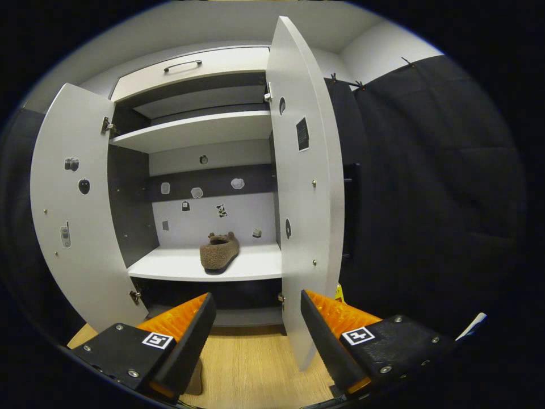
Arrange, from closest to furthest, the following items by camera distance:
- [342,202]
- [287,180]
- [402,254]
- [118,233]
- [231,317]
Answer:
[342,202] < [287,180] < [118,233] < [231,317] < [402,254]

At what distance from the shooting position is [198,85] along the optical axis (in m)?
0.39

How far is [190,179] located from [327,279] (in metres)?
0.64

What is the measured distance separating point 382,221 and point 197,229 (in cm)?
96.9

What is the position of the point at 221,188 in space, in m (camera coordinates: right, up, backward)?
(-0.192, 0.071, -0.667)

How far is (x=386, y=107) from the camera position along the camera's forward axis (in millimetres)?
776

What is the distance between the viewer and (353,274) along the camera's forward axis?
3.105 feet

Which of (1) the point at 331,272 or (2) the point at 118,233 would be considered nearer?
(1) the point at 331,272

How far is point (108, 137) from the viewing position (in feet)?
1.04

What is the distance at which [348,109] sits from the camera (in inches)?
34.78

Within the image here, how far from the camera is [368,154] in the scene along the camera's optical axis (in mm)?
924

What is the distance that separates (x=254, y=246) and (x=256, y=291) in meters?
0.21

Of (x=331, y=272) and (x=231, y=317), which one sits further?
(x=231, y=317)

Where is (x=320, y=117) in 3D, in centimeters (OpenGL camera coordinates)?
(4.5, 8.9, -14.3)

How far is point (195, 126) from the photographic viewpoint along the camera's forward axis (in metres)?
0.41

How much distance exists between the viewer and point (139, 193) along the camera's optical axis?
1.758 ft

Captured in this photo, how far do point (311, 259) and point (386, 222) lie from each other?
0.92 meters

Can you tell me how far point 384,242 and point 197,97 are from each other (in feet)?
3.92

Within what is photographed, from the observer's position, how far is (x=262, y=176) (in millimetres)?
683

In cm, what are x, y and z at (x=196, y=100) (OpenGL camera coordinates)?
(-25.5, 42.4, -50.2)

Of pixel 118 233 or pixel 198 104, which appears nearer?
pixel 118 233

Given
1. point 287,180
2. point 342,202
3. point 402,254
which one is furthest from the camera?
point 402,254

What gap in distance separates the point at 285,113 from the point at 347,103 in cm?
93.2
